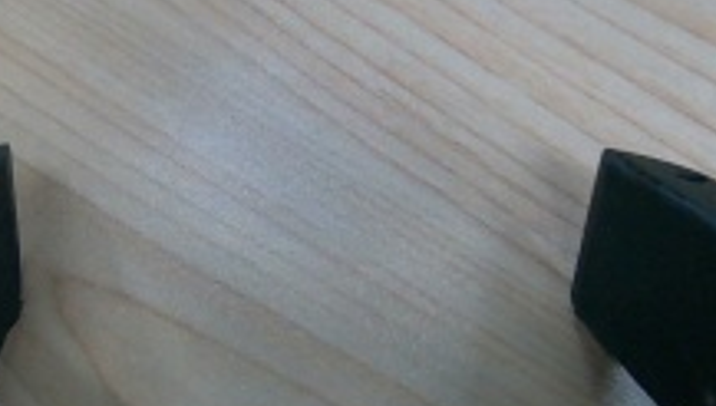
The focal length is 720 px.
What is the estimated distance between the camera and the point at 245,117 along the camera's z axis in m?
0.11

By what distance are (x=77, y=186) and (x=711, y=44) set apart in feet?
0.36

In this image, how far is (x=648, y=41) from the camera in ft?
0.43

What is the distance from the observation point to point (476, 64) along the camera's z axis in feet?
0.41

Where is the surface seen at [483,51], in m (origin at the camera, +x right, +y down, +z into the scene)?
(0.021, -0.026, 0.126)

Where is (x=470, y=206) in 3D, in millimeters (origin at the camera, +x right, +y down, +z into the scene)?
(16, 0, 113)

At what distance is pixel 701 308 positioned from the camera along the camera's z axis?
7.9 cm

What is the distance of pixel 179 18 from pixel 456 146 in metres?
0.05

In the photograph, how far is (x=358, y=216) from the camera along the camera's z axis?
0.11 meters

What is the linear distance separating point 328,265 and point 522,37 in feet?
0.18

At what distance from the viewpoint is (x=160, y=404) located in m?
0.09

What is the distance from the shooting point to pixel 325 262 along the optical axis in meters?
0.11

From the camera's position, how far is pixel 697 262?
0.08 meters

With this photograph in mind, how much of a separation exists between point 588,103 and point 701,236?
50 millimetres

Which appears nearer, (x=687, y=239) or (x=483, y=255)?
(x=687, y=239)

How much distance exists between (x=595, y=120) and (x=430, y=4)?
33 millimetres

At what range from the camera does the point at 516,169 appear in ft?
0.39

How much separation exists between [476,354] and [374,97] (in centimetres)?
4.3

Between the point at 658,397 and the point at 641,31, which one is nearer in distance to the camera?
the point at 658,397

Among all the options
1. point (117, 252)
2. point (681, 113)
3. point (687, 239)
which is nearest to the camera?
point (687, 239)

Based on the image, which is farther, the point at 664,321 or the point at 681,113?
the point at 681,113

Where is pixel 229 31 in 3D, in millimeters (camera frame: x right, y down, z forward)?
(-22, -29, 120)

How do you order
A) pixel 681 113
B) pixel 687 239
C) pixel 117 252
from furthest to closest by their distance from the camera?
pixel 681 113 > pixel 117 252 > pixel 687 239
